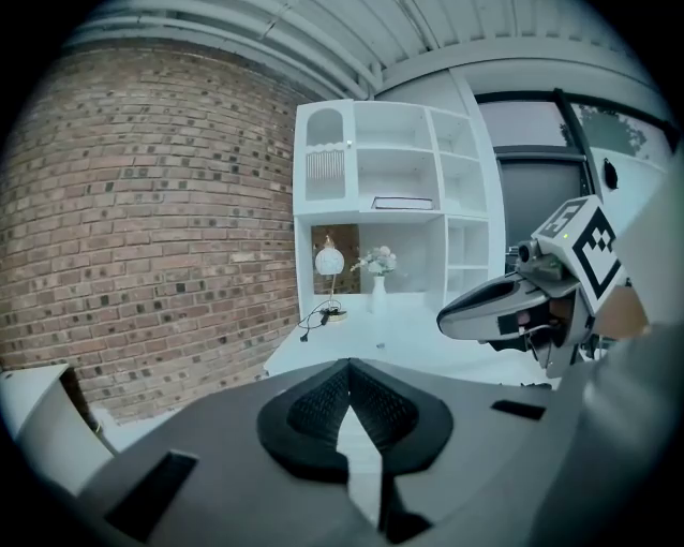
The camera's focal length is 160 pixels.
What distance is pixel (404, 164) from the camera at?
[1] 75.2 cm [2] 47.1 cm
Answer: 1
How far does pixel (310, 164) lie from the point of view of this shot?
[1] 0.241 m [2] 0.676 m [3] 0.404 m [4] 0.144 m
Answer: 2
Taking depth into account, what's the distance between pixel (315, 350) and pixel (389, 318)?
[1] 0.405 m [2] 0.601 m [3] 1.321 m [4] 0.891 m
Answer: 1
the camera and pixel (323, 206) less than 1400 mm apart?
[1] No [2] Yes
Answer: 2
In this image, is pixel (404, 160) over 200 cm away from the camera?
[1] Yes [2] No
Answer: 2
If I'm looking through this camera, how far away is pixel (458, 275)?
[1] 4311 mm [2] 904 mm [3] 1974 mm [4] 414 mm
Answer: 2
